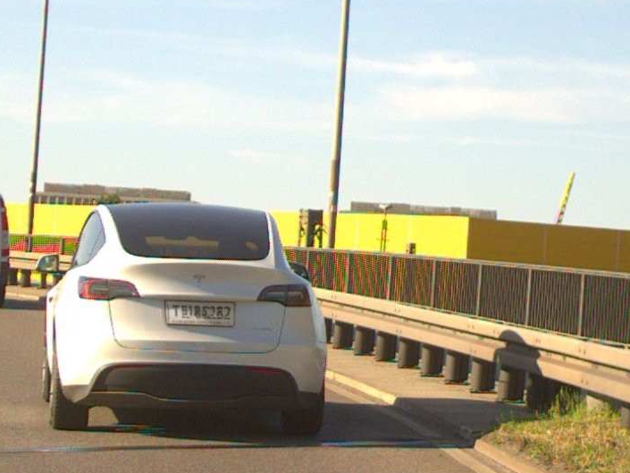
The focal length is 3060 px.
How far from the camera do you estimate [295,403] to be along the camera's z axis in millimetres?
20453

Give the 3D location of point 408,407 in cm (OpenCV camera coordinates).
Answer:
(77, 140, 2533)

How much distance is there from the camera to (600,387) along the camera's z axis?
20.1 m

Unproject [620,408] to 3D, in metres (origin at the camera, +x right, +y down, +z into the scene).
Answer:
(2.04, 1.14, 20.52)

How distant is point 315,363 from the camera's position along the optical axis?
67.1ft

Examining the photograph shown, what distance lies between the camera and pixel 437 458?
1993 centimetres

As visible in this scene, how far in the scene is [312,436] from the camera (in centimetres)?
2138

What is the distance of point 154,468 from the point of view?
18.6 metres

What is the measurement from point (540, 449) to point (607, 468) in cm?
239

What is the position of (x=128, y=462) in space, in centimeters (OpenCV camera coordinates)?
(-116, 140, 1907)

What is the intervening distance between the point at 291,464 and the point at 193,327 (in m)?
1.44

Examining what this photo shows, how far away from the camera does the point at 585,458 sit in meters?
17.9

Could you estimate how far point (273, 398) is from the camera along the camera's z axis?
66.7 ft

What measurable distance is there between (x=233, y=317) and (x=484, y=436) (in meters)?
2.60

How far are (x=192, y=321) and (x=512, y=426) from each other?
2.67 meters

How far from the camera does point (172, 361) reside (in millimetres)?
20236

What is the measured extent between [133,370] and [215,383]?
0.56 meters
